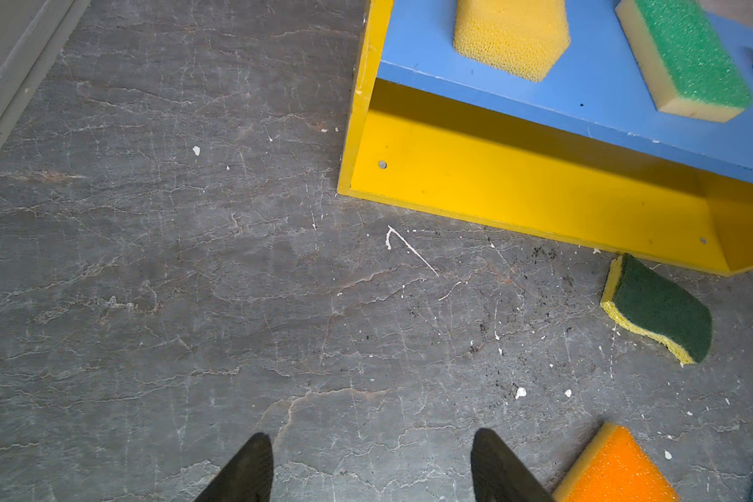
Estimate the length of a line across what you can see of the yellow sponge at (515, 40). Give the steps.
Actual span ~ 7.4 cm
Edges: (454, 40), (569, 40)
Apparent span = 569 - 454 = 115 px
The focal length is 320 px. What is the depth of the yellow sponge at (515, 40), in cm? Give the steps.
Distance = focal length * actual span / apparent span = 320 * 7.4 / 115 = 20.6 cm
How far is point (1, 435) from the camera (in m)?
0.213
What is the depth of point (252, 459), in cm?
8.1
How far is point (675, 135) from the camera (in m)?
0.245
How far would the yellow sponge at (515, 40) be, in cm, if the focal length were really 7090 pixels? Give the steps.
Distance = focal length * actual span / apparent span = 7090 * 7.4 / 115 = 456.2 cm
